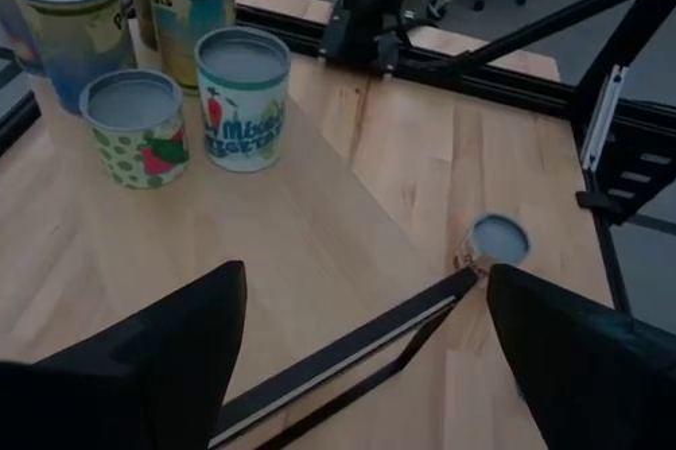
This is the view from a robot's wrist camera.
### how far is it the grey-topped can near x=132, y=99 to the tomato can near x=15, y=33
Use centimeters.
Roughly 14.1 centimeters in a straight line.

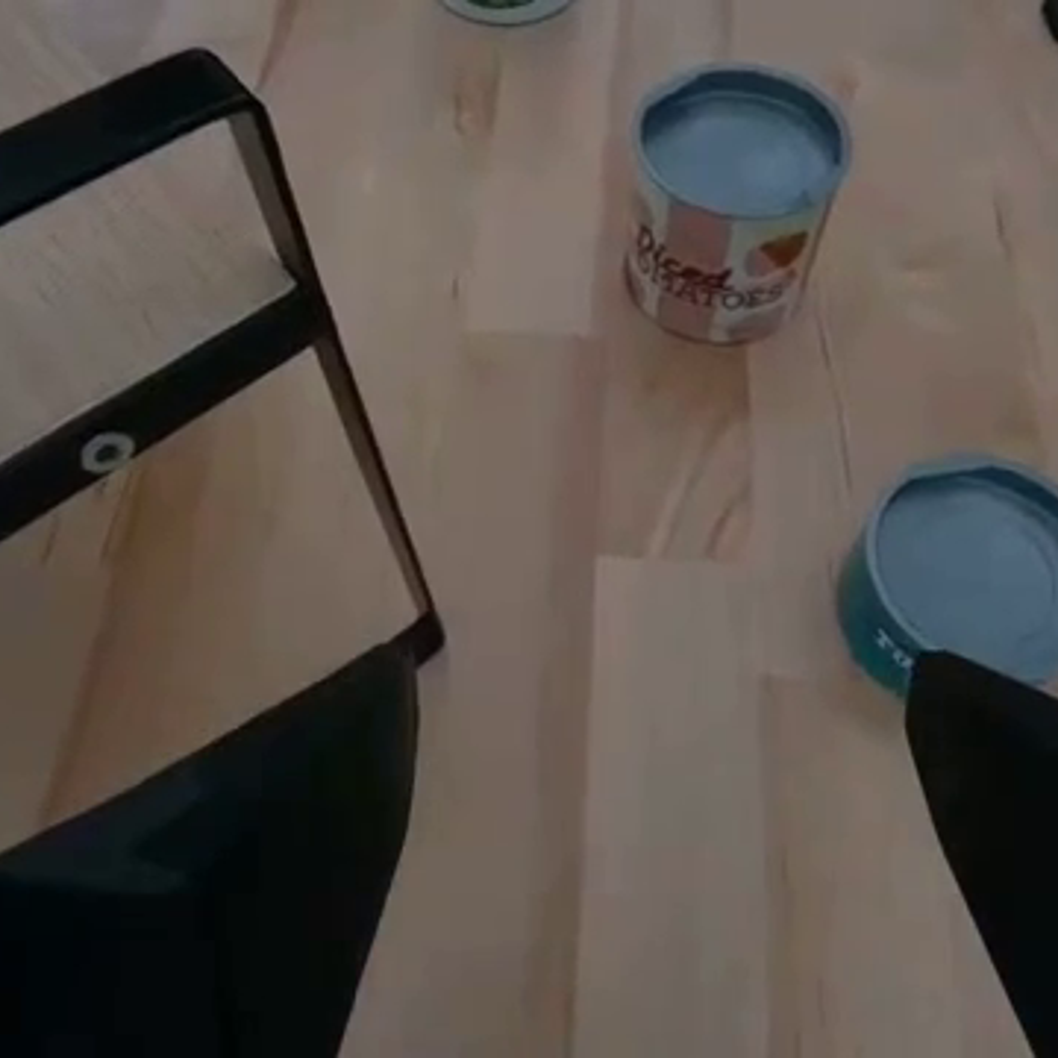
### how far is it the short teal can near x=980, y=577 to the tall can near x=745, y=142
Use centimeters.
Roughly 14.4 centimeters in a straight line.

